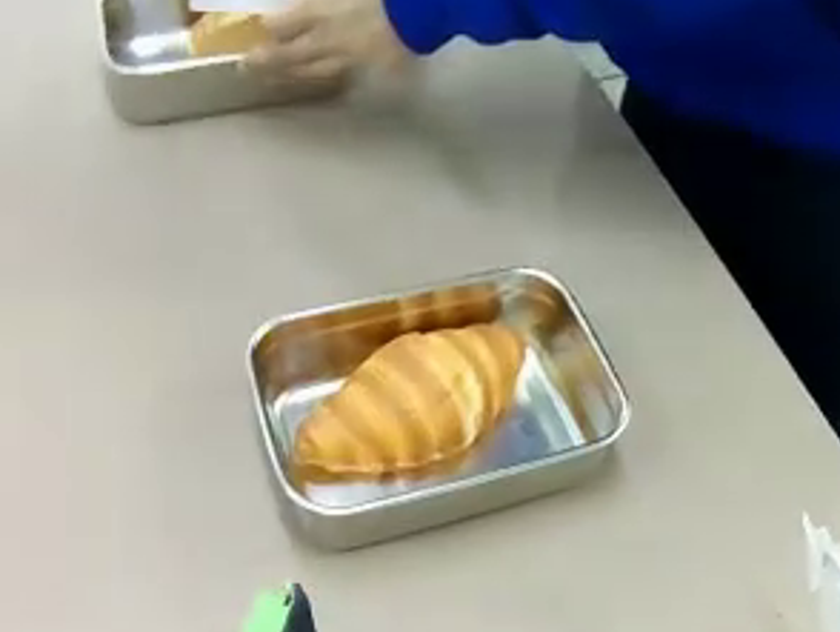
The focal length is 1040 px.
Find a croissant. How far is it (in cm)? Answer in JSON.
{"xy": [430, 393], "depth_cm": 54.0}
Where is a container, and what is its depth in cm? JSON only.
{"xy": [570, 413], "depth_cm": 59.2}
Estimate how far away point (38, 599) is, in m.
0.472
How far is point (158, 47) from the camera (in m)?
0.770
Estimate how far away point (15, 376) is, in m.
0.559
